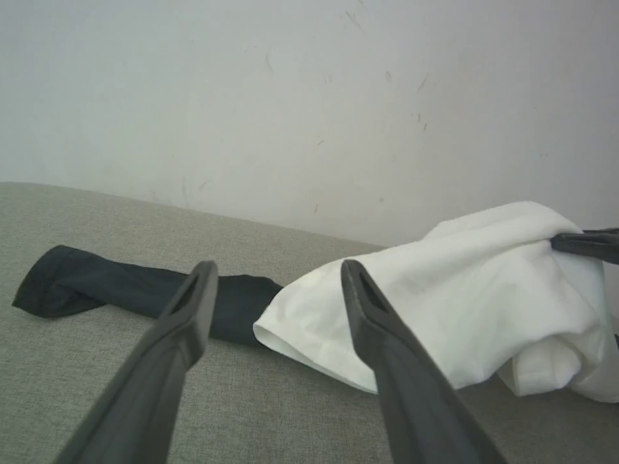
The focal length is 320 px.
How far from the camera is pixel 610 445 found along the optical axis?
0.276 meters

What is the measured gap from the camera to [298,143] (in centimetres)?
57.5

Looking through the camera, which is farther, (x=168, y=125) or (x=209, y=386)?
(x=168, y=125)

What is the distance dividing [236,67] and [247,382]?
1.558 feet

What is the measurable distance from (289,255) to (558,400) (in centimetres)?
30.7

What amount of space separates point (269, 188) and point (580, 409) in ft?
1.711

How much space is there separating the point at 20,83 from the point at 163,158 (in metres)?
0.258

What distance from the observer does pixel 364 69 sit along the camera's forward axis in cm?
52.5

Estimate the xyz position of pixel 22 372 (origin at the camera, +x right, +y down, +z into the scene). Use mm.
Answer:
(-190, 93, 193)

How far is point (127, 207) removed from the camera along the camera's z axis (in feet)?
1.391

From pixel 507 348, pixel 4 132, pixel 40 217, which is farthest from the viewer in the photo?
pixel 4 132

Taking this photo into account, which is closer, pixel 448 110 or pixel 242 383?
pixel 242 383

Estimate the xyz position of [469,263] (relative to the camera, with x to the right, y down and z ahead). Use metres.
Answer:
(0.099, 0.020, 0.203)

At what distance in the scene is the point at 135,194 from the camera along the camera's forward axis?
1.942ft

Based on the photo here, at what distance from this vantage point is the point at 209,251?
364 millimetres

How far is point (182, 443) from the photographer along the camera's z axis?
190mm

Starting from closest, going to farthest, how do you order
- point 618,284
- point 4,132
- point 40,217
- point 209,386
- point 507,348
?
point 507,348 → point 209,386 → point 40,217 → point 4,132 → point 618,284

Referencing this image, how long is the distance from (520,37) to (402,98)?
212 millimetres

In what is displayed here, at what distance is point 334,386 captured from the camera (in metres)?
0.249

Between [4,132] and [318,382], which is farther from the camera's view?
[4,132]

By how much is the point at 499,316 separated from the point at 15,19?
0.726 meters

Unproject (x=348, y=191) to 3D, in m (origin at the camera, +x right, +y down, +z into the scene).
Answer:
(0.075, -0.080, 0.630)

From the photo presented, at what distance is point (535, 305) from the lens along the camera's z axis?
0.173 metres
